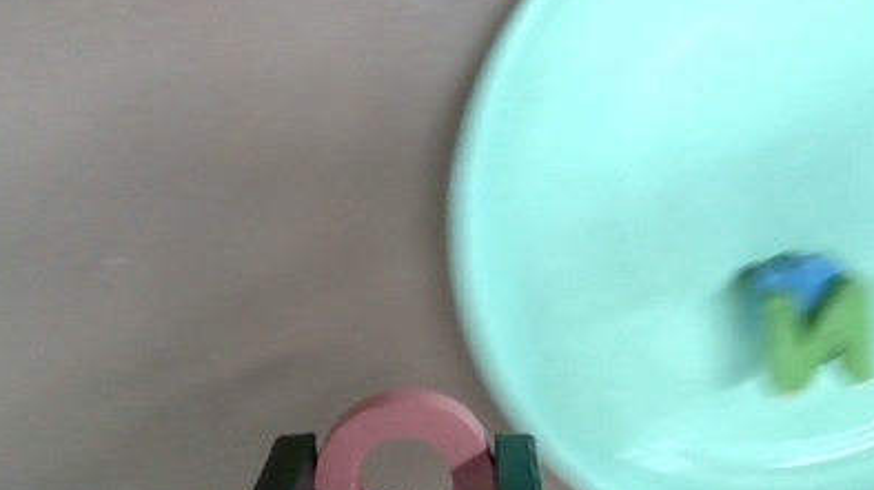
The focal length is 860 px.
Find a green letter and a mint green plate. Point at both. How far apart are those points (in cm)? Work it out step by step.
Green letter: pixel (821, 324), depth ≈ 22.8 cm
Mint green plate: pixel (675, 32), depth ≈ 23.2 cm
Difference across the image ≈ 8.7 cm
Depth difference = 23.2 - 22.8 = 0.4 cm
Straight-line distance = √(difference across the image² + depth difference²) = √(8.7² + 0.4²) = 8.7 cm
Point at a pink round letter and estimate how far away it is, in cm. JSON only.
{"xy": [404, 417], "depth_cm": 14.9}
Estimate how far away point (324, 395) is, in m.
0.251
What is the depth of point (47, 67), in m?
0.229
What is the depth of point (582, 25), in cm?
22.6
